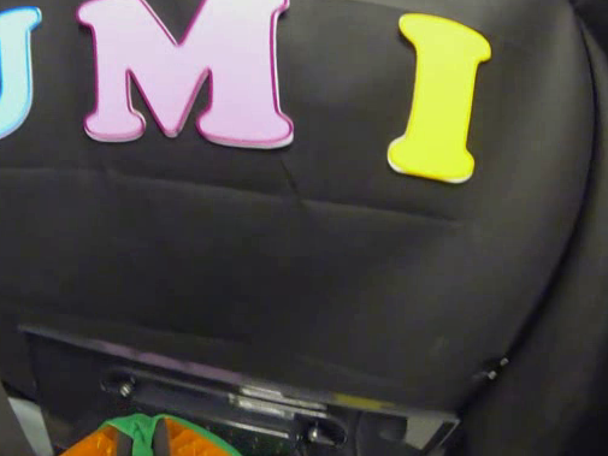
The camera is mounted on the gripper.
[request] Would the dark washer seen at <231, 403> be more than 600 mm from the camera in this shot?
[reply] No.
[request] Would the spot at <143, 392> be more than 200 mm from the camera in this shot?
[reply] Yes.
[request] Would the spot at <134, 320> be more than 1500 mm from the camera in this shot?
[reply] No.
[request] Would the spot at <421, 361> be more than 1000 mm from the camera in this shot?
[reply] No.
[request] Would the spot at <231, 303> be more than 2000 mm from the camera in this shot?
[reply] No.
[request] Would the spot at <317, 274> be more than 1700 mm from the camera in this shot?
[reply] No.
